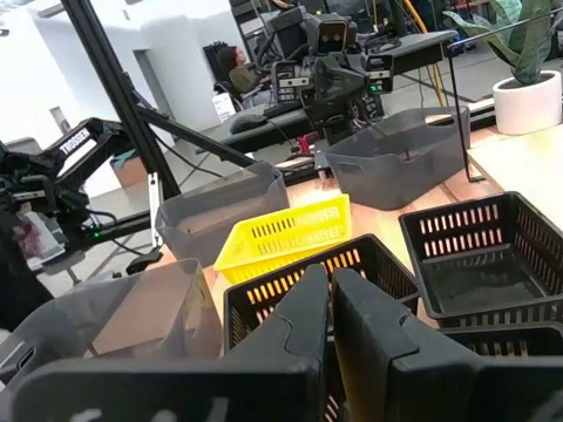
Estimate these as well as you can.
(1) Are my fingertips within 900 mm of the yellow basket at (282, 236)? True or false?
Solution: True
(2) Distance the end effector must still advance to draw level with the dark grey basket at (391, 162)?
Solution: 401 mm
(3) side-to-side offset of the dark grey basket at (391, 162) from fingertips
Solution: 113 mm right
